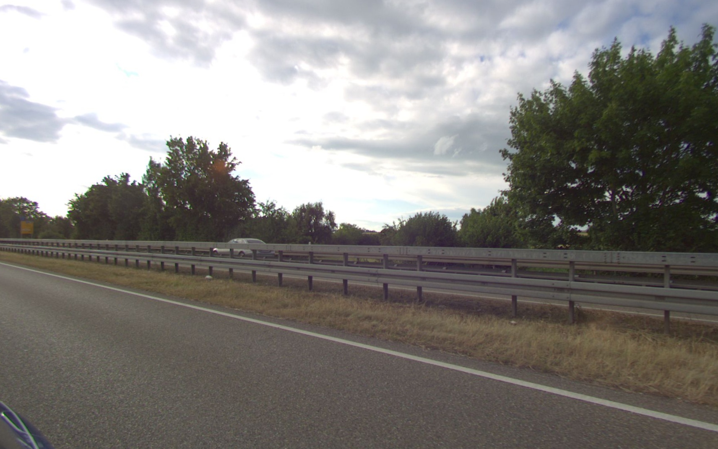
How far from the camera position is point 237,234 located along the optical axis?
35462mm

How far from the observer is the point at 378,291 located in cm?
1091

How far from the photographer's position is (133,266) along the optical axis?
2106 centimetres

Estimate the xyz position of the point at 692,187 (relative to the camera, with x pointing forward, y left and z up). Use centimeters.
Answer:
(1635, -1302, 140)

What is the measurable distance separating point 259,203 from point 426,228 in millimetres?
14544

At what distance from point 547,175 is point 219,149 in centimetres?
2954

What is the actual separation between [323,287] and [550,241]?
12.7m

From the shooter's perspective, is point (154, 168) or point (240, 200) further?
point (154, 168)

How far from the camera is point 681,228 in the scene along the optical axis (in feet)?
52.0

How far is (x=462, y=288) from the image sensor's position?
7.91 metres

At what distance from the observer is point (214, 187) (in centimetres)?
3670

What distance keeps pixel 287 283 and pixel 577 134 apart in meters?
12.0

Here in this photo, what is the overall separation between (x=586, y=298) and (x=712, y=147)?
1500cm

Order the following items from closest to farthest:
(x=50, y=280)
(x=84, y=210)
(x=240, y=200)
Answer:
(x=50, y=280)
(x=240, y=200)
(x=84, y=210)

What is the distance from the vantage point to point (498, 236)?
32.5 meters

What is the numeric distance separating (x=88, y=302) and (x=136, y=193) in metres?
50.2

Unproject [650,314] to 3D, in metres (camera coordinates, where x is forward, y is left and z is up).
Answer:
(7.68, -5.35, -1.61)

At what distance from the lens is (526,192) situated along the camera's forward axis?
63.0ft

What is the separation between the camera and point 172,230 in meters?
44.7

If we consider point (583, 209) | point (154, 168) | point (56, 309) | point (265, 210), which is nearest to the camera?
point (56, 309)

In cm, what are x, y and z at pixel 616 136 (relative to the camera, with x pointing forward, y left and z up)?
(1474, -906, 302)

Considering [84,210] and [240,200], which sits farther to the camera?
[84,210]

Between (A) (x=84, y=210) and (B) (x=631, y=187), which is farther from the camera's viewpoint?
(A) (x=84, y=210)
